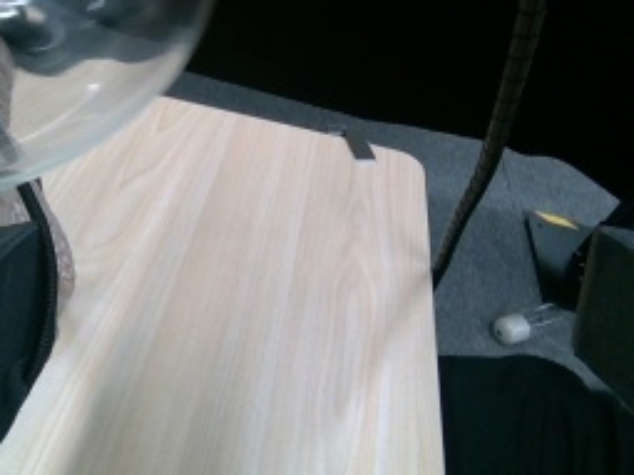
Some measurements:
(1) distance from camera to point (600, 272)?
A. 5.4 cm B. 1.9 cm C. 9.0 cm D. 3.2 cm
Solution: C
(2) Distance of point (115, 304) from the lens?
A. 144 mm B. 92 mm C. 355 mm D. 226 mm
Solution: C
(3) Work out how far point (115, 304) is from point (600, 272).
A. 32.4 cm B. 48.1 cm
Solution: A
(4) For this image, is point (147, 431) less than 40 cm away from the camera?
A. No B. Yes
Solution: B
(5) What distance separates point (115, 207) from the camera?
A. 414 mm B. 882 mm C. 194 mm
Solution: A
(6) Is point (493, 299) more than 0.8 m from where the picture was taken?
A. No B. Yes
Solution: B
